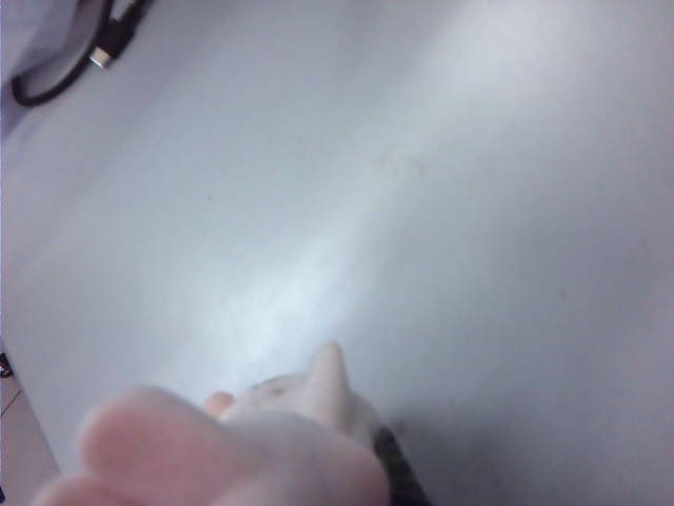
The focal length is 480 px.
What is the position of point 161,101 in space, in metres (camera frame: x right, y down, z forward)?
(-0.079, -0.065, 0.209)

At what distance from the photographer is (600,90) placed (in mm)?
125

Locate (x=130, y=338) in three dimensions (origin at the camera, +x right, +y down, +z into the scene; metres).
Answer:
(-0.074, 0.030, 0.168)

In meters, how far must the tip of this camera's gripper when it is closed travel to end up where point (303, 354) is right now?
0.041

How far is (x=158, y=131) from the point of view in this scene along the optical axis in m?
0.203

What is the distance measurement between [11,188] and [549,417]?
26.1 centimetres

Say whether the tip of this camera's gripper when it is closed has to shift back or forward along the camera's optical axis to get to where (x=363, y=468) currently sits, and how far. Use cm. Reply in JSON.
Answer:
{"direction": "back", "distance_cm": 2.0}

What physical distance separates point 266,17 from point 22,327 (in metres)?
0.162

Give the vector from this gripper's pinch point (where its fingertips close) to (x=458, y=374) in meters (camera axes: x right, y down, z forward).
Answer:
(0.037, -0.008, 0.020)

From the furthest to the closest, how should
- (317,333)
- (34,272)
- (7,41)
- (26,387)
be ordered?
(7,41) → (34,272) → (26,387) → (317,333)

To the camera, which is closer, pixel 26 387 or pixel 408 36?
pixel 408 36

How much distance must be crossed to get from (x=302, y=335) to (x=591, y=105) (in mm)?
99

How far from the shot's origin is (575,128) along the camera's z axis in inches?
4.89

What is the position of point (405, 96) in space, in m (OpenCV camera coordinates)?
(0.020, -0.049, 0.152)

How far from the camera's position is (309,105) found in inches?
6.66

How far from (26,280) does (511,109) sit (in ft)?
0.669

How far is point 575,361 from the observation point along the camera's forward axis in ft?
0.347

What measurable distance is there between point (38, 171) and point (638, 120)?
0.250 meters

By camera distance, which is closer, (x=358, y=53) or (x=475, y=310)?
(x=475, y=310)

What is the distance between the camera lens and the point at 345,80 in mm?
166

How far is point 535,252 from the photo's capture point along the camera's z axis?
118 millimetres

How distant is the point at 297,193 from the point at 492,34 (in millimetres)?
77

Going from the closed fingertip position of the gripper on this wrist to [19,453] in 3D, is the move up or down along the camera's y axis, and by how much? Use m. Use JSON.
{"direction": "down", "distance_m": 0.033}

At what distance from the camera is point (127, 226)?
19.0 cm

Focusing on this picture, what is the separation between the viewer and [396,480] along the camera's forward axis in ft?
0.272

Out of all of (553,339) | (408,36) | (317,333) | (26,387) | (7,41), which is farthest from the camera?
(7,41)

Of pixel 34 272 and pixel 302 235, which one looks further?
pixel 34 272
